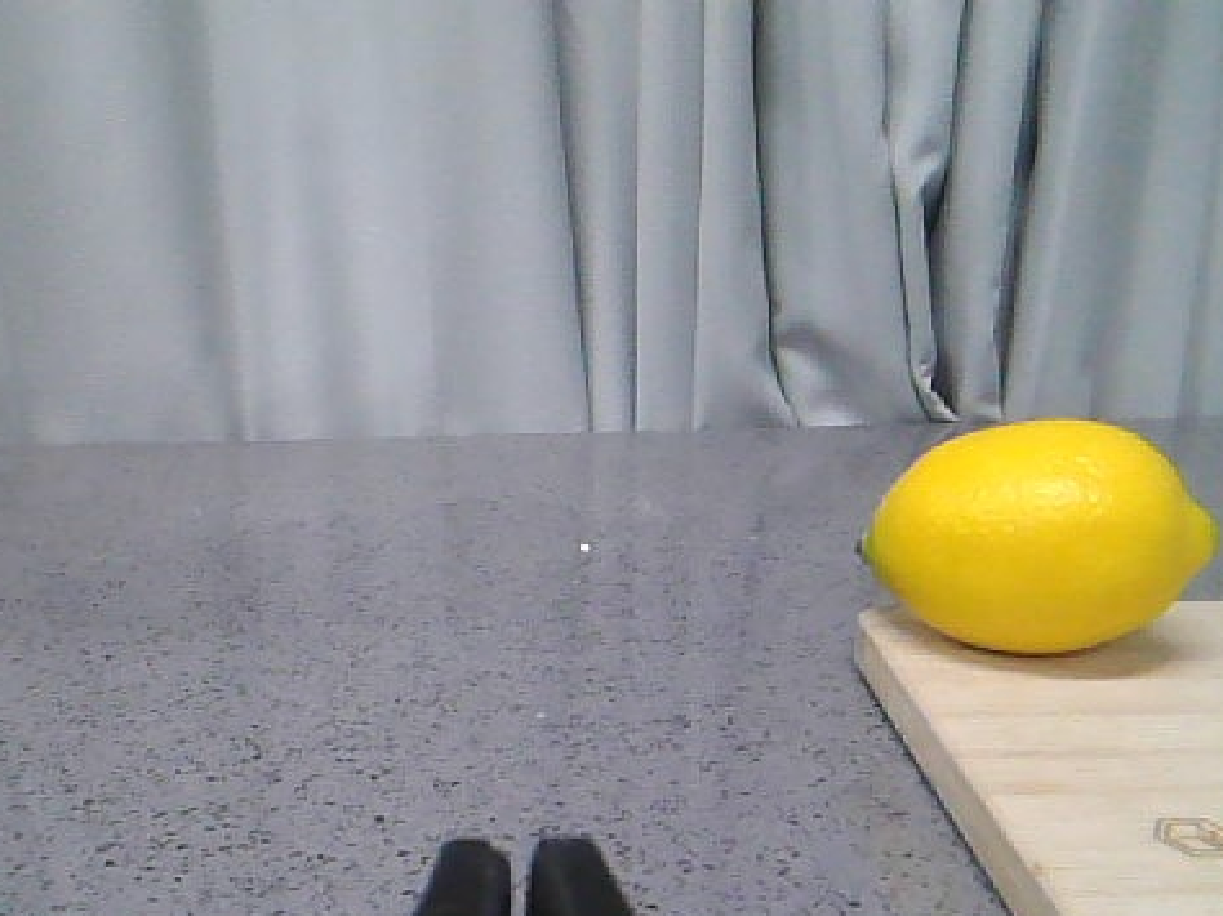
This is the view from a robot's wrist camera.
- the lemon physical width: 7 centimeters
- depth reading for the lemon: 34 centimeters
